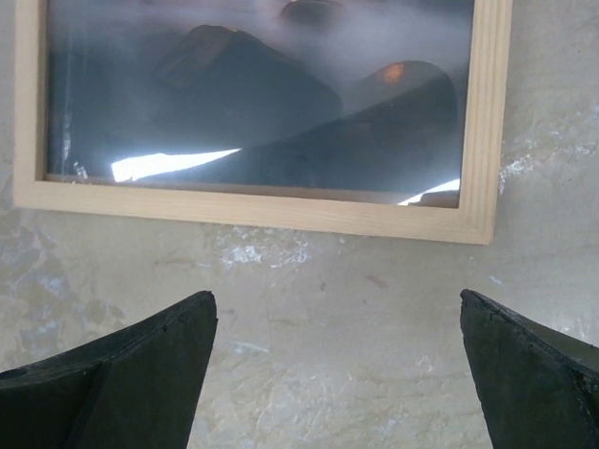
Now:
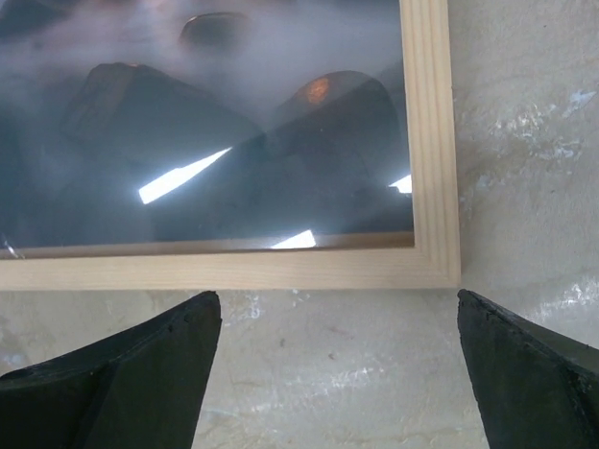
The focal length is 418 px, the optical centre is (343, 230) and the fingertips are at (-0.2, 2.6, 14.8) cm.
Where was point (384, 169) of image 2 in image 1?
[440, 144]
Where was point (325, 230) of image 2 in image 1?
[383, 187]
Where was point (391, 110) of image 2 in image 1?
[452, 98]
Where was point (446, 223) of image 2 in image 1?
[487, 193]
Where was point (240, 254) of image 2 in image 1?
[301, 199]
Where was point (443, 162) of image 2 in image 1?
[490, 145]
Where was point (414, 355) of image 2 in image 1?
[439, 305]
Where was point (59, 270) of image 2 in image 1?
[125, 197]
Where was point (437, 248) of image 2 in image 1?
[477, 212]
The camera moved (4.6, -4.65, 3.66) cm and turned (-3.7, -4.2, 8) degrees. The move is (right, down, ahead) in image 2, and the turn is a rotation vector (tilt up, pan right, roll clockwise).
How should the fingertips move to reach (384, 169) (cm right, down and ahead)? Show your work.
In image 1: (440, 144)
Lens distortion: small
With the camera's turn undone = (440, 144) rotated by (3.7, 4.2, -8) degrees = (459, 98)
Disparity in x = 459 - 384 = 75 px
Pixels from centre = 459 - 343 = 116 px
Depth = (focal length · move right - pixels from centre · move ahead) / disparity = (418 · 4.6 - 116 · 3.66) / 75 = (1922.8 - 424.56) / 75 = 1498.24 / 75 = 20.0 cm
Right of the camera = (x - centre x) · depth / focal length = (384 - 343) · 20.0 / 418 = 2.0 cm
Down from the camera = (y - centre y) · depth / focal length = (169 - 230) · 20.0 / 418 = -2.9 cm
From the fingertips = (right, down, depth) - fingertips = (2.0, -2.9, 20.0) - (-0.2, 2.6, 14.8) = (2.2, -5.5, 5.2) cm
Between the fingers? no
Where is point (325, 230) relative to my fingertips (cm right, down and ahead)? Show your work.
In image 1: (383, 187)
Lens distortion: small
With the camera's turn undone = (383, 187) rotated by (3.7, 4.2, -8) degrees = (406, 152)
Disparity in x = 406 - 325 = 81 px
Pixels from centre = 406 - 343 = 63 px
Depth = (focal length · move right - pixels from centre · move ahead) / disparity = (418 · 4.6 - 63 · 3.66) / 81 = (1922.8 - 230.58) / 81 = 1692.22 / 81 = 20.9 cm
Right of the camera = (x - centre x) · depth / focal length = (325 - 343) · 20.9 / 418 = -0.9 cm
Down from the camera = (y - centre y) · depth / focal length = (230 - 230) · 20.9 / 418 = 0.0 cm
From the fingertips = (right, down, depth) - fingertips = (-0.9, 0.0, 20.9) - (-0.2, 2.6, 14.8) = (-0.7, -2.6, 6.1) cm
Between the fingers? no
